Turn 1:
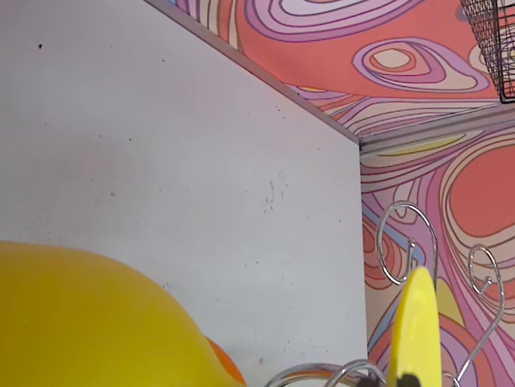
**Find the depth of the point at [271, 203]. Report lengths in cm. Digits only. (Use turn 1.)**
71.6

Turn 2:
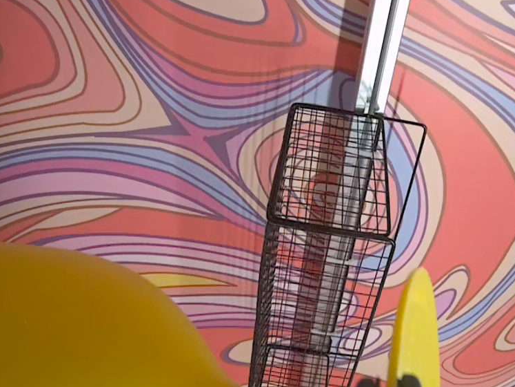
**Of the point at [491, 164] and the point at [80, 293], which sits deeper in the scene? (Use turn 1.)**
point at [491, 164]

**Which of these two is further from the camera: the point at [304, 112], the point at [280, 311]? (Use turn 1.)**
point at [304, 112]

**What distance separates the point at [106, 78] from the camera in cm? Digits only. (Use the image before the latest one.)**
53.1

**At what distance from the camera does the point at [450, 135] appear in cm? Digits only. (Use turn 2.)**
47.8

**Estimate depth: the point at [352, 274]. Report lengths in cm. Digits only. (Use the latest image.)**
63.1

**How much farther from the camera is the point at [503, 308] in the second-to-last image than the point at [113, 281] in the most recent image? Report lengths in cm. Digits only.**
63.8

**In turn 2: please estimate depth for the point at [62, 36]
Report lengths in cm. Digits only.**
47.7

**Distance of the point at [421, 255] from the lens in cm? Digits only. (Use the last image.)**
59.9

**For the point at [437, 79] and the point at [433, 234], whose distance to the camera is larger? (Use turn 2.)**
point at [433, 234]

